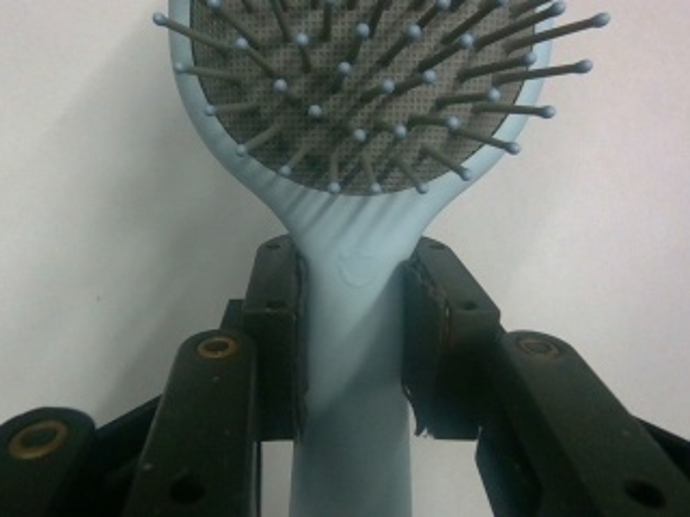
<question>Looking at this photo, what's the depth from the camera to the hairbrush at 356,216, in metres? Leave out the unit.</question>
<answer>0.084</answer>
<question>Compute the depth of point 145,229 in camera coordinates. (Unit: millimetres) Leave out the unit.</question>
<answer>168</answer>
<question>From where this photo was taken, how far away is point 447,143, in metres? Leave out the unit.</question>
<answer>0.082</answer>
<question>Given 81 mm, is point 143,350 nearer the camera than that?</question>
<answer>no</answer>
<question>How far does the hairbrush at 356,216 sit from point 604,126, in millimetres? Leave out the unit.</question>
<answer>154</answer>
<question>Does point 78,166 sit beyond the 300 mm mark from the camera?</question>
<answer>no</answer>
